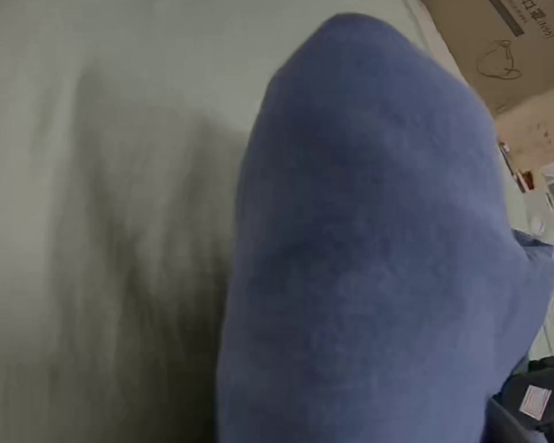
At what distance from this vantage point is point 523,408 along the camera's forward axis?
5.42 inches

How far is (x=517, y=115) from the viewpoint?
667 mm

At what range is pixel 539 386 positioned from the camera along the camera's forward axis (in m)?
0.138

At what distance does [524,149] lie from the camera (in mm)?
826

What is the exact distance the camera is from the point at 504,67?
0.661 meters

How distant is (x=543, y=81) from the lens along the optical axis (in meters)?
0.578

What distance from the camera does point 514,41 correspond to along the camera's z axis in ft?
2.101

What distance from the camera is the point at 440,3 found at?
2.728 feet

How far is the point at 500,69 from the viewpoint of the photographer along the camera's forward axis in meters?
0.669
